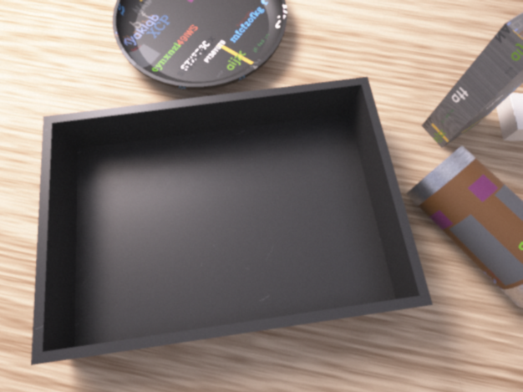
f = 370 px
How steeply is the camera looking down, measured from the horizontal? 70°.
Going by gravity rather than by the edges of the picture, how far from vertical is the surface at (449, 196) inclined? 45°.
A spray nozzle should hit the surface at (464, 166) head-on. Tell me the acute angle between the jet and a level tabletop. 87°.
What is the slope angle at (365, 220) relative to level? 0°.
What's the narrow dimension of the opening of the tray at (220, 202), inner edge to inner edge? 18.8 cm.
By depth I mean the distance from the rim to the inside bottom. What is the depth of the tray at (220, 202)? 4.9 cm.
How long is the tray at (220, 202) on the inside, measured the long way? 27.7 cm.
